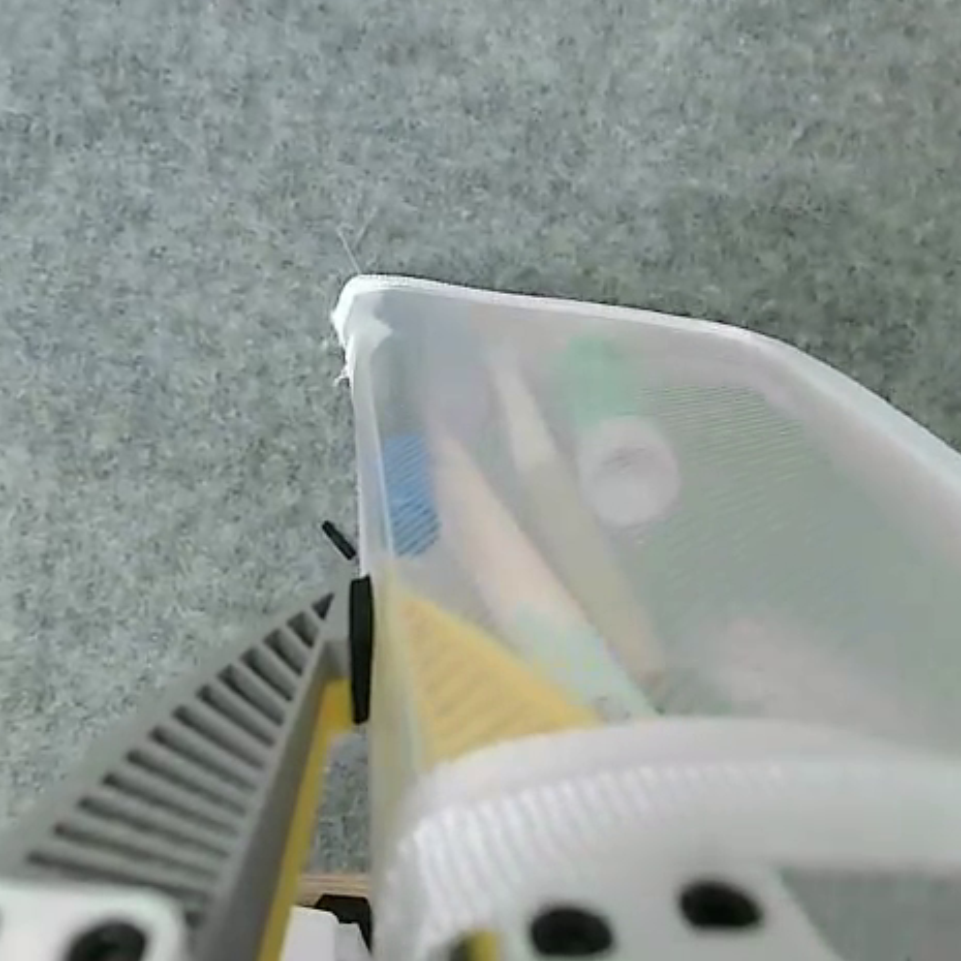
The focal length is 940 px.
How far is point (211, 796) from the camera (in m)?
0.073
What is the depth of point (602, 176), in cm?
26.7
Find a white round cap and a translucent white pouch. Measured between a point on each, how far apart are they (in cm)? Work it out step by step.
White round cap: at (625, 472), depth ≈ 20.4 cm
Translucent white pouch: at (765, 573), depth ≈ 19.6 cm
Difference across the image ≈ 3.4 cm
Depth difference = 20.4 − 19.6 = 0.8 cm
Total distance = √(difference across the image² + depth difference²) = √(3.4² + 0.8²) = 3.5 cm
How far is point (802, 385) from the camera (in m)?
0.222
